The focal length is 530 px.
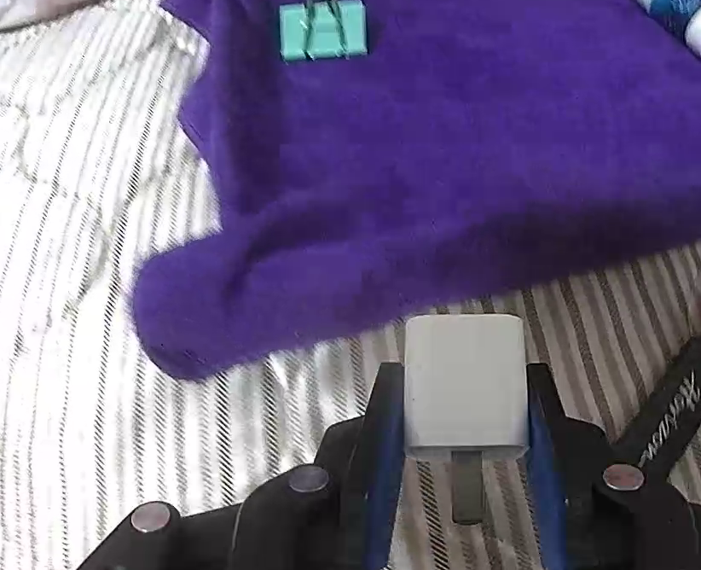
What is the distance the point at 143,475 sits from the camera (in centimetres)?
16.0

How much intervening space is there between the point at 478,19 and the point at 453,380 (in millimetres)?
232

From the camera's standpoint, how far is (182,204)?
213mm

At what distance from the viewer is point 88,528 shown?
0.496 ft

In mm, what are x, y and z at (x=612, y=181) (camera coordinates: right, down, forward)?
(111, -44, 200)

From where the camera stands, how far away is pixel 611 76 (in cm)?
23.4

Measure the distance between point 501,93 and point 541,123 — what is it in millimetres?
25

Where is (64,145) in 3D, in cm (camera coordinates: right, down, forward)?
(-15.2, -6.6, 23.6)

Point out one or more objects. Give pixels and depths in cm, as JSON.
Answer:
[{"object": "striped bed", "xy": [43, 335], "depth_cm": 18.7}, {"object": "purple towel", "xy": [471, 130], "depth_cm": 21.6}]

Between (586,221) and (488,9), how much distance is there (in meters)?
0.172

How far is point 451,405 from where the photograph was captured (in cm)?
10.2

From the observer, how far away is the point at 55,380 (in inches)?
6.98

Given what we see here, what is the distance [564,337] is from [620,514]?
114 mm

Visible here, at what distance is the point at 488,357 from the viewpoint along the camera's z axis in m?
0.105

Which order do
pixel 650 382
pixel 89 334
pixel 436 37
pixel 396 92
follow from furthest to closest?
pixel 436 37 → pixel 396 92 → pixel 89 334 → pixel 650 382

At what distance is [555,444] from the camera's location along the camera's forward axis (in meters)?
0.085

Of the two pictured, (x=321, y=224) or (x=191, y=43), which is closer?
(x=321, y=224)

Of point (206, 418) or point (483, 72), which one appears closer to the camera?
point (206, 418)
